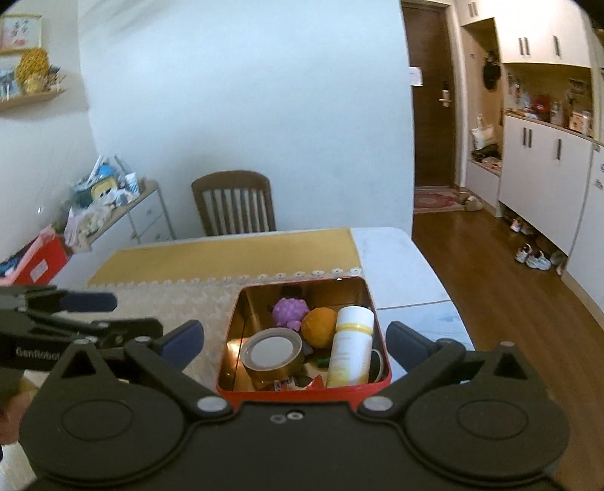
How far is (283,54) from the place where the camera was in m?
0.973

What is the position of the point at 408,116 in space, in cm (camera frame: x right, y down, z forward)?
(51.3, -64.9, 109.1)

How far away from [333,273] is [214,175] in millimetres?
933

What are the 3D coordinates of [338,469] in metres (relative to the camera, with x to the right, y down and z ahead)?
(0.007, 0.037, 0.039)

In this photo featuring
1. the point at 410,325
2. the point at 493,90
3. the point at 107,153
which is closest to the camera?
the point at 410,325

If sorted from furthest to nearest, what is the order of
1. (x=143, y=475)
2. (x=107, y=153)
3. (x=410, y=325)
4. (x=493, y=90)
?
(x=493, y=90) > (x=107, y=153) > (x=410, y=325) > (x=143, y=475)

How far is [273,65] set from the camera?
999mm

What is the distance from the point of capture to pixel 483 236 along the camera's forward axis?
189.4cm

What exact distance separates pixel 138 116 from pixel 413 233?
2025 millimetres

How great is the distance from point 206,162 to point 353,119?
0.707 meters

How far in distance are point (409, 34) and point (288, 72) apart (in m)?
2.039

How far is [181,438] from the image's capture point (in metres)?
0.043

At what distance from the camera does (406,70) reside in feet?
3.194

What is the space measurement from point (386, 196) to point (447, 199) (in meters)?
1.634

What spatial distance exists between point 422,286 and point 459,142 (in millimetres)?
2779

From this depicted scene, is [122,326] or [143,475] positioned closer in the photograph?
[143,475]

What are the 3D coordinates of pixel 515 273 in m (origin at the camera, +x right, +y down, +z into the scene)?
(1.473, 0.102, 1.464)

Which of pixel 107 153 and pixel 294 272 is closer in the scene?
pixel 294 272

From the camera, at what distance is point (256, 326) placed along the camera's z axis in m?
0.415

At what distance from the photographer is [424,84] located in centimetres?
220.0

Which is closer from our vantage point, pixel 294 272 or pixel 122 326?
pixel 122 326

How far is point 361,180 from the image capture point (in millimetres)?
1267

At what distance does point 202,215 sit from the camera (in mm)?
1348
